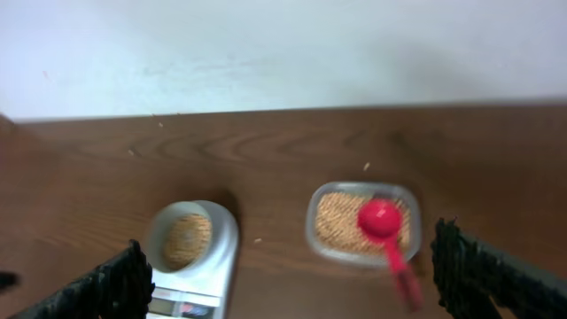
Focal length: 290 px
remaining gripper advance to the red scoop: 295 mm
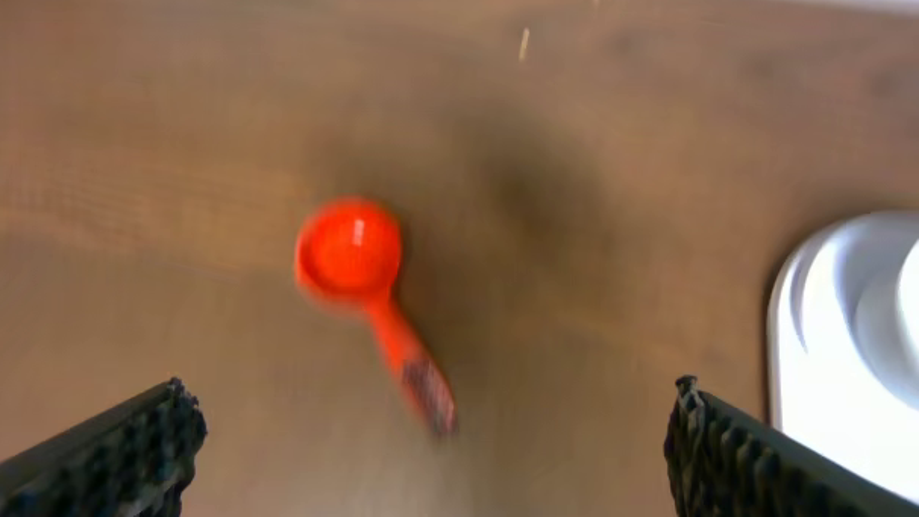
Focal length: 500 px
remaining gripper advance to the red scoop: 215 mm
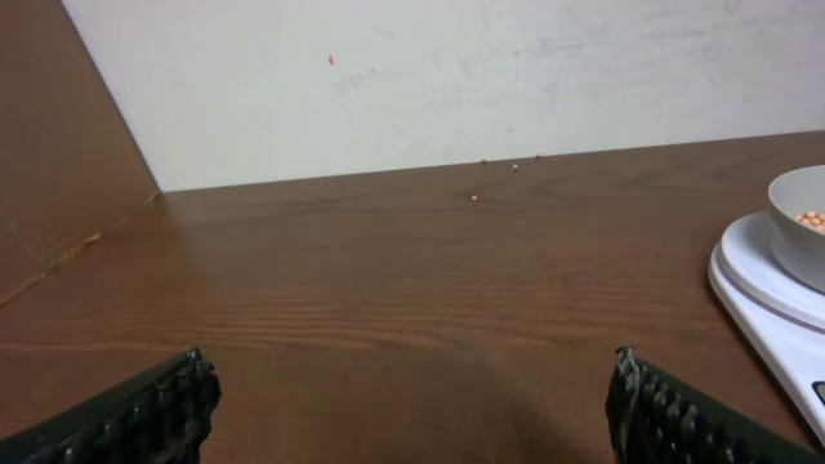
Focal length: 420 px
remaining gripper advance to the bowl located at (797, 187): 213 mm
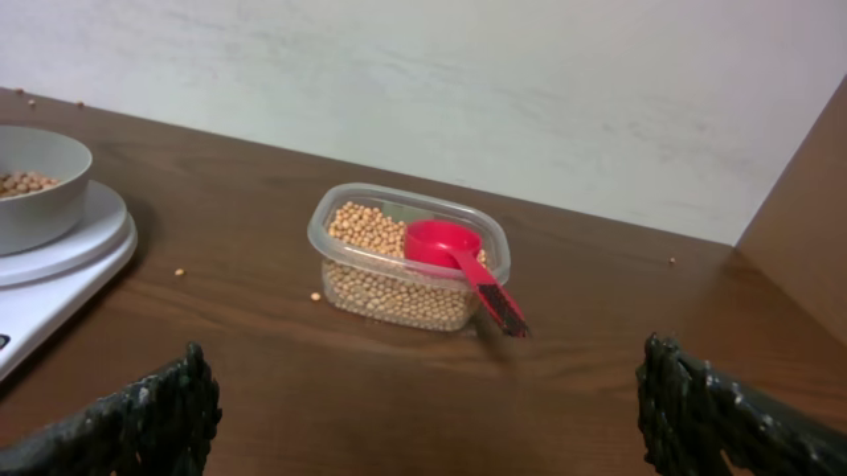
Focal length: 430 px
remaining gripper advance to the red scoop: 221 mm
